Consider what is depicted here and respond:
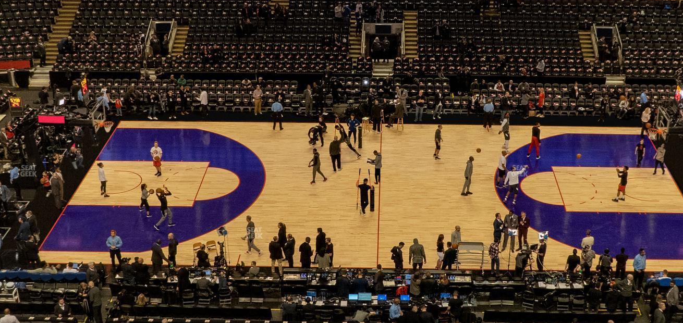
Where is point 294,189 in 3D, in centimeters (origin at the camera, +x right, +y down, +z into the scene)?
(-150, 91, 2886)

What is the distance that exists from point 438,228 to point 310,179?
5.32 meters

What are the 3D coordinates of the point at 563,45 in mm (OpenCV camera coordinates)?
(9819, -5130, 39142)

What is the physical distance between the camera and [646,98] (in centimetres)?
3460

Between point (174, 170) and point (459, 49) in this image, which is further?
point (459, 49)

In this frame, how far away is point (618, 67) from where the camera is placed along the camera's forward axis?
124ft

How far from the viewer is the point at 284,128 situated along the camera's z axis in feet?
112

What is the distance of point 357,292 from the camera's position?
2228 cm

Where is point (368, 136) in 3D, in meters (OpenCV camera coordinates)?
(1.04, -0.93, 33.55)

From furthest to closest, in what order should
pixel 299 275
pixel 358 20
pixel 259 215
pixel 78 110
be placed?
pixel 358 20
pixel 78 110
pixel 259 215
pixel 299 275

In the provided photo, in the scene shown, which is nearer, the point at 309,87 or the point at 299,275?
the point at 299,275

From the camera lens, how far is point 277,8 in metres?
40.9

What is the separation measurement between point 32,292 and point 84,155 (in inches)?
385

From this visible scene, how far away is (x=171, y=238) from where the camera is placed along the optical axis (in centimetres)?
2398

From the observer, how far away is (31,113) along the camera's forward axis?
107 feet

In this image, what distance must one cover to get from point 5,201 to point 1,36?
15.7m

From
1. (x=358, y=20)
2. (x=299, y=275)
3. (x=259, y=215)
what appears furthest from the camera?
(x=358, y=20)

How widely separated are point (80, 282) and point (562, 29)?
25.5 m

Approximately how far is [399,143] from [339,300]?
38.6ft

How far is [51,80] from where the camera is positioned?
38102 millimetres

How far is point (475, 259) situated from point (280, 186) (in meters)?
7.47

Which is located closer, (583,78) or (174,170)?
(174,170)

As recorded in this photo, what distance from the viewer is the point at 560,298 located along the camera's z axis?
72.6 ft
